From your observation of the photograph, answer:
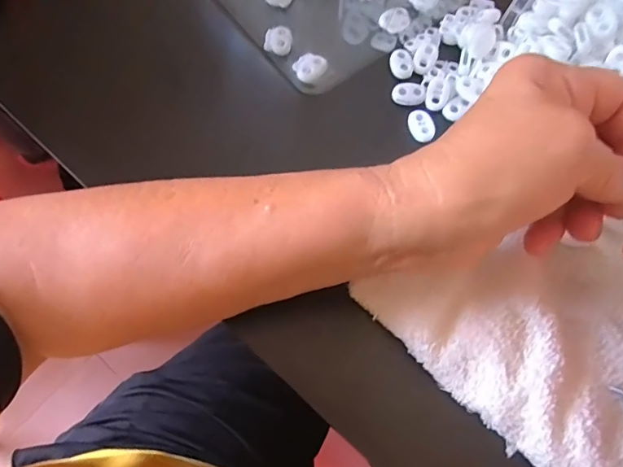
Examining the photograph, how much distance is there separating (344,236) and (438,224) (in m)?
0.039

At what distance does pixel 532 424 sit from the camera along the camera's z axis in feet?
0.764

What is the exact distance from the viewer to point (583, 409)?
0.770 ft

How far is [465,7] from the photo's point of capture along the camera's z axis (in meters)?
0.346

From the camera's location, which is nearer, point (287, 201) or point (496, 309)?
point (287, 201)

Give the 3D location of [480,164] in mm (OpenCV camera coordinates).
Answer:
(66, -27, 186)

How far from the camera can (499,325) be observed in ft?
0.813

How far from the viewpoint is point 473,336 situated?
0.810 feet

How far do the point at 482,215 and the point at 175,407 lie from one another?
319mm

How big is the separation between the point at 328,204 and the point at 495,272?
118mm

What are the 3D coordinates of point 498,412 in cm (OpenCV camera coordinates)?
(9.4, 9.0, 23.7)

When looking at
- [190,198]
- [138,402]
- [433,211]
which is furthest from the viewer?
[138,402]

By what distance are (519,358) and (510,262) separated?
5.2cm

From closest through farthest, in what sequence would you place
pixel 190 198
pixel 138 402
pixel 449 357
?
pixel 190 198, pixel 449 357, pixel 138 402

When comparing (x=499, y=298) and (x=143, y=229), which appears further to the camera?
(x=499, y=298)

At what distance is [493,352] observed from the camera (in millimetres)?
242

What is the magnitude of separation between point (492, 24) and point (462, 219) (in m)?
0.204

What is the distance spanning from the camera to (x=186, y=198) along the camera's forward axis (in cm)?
21.3

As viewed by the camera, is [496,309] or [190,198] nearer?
[190,198]

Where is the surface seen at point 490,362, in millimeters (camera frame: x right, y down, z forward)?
(92, 66, 241)

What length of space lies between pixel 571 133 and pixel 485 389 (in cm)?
13.3

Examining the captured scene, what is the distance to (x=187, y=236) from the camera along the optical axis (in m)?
0.205

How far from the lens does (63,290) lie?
0.678ft
